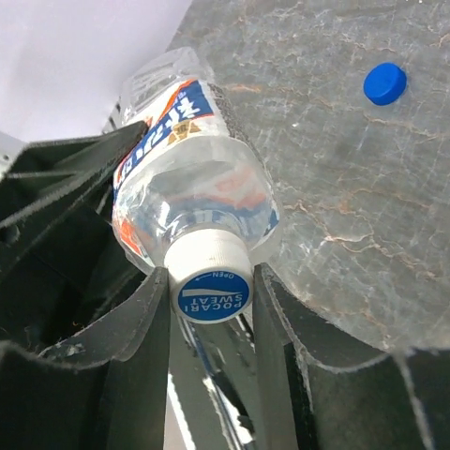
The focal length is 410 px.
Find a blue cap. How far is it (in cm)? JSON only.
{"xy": [386, 79], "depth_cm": 30.2}
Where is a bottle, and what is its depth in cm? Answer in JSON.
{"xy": [195, 213], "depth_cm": 15.2}
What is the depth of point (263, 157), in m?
0.406
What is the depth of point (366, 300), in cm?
28.5
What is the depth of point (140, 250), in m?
0.168
